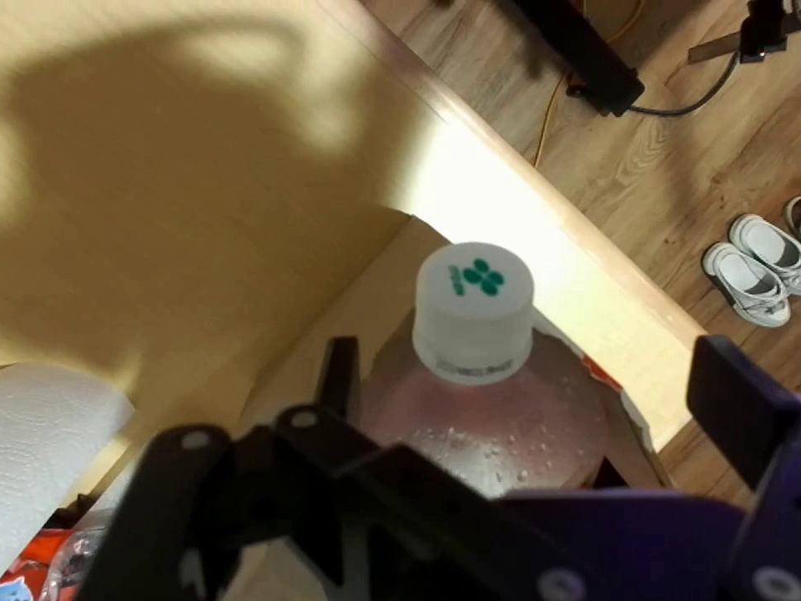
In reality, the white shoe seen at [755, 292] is 0.106 meters wide.
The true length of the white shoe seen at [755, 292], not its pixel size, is 0.233 meters.
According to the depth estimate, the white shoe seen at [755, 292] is 1.330 meters from the camera.
